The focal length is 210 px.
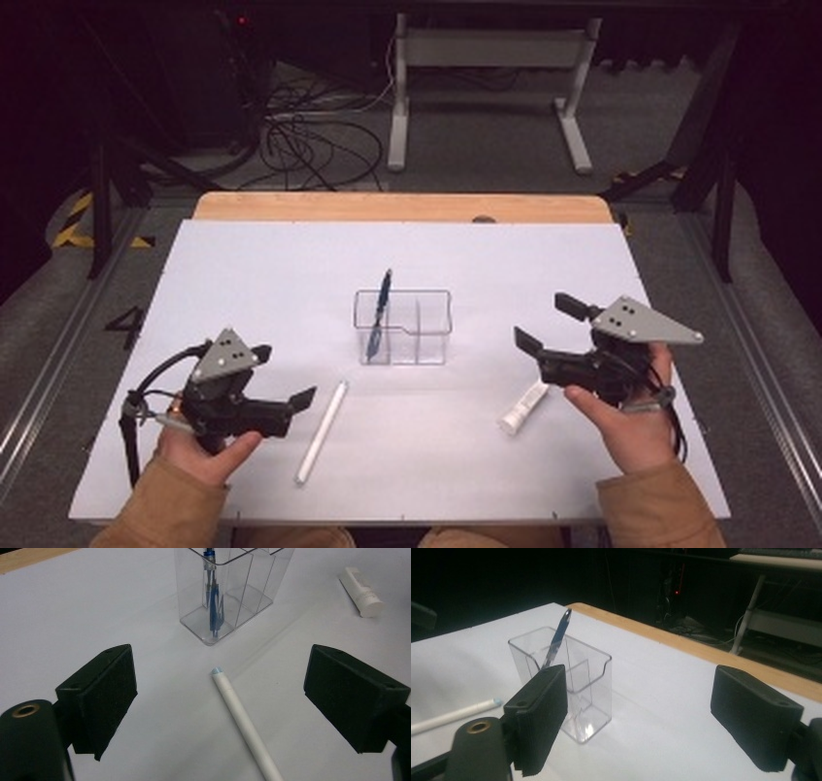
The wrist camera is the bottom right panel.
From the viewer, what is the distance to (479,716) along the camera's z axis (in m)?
0.294

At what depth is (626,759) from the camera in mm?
245

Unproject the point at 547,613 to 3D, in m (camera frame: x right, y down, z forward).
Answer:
(-0.204, -0.149, 0.617)

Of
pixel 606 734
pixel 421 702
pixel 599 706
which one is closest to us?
pixel 599 706

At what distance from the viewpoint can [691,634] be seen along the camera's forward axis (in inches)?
80.86

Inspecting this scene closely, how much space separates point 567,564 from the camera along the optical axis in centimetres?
119.8

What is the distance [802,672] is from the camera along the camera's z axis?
1613 mm

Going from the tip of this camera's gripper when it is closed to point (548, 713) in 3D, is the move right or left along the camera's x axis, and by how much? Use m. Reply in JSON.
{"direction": "left", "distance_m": 0.033}

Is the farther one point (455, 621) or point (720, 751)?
point (455, 621)

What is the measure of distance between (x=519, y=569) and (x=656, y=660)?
0.784 metres

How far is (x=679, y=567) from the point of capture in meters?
2.007

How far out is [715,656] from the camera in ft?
1.536

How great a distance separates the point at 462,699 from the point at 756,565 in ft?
3.745

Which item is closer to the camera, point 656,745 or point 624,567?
point 656,745

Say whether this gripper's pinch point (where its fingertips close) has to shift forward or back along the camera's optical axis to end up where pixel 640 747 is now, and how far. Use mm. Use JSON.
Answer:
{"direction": "forward", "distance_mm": 146}

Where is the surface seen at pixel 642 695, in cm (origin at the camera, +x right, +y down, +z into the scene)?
(4.1, 5.0, 33.5)

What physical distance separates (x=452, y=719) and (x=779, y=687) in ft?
1.738

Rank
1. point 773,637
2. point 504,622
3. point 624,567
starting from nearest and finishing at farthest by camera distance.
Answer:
point 504,622 < point 624,567 < point 773,637

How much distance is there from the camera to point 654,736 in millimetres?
273

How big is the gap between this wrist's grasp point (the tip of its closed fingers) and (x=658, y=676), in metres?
0.275

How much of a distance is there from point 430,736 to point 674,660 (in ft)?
1.306

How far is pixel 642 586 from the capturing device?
1.625m

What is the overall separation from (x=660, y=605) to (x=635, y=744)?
1777 millimetres

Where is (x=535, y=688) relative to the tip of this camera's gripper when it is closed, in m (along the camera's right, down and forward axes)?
(-0.037, 0.002, -0.039)

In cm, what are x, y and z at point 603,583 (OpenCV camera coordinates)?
(-9.6, -59.2, 154.2)

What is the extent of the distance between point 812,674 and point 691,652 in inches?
67.54
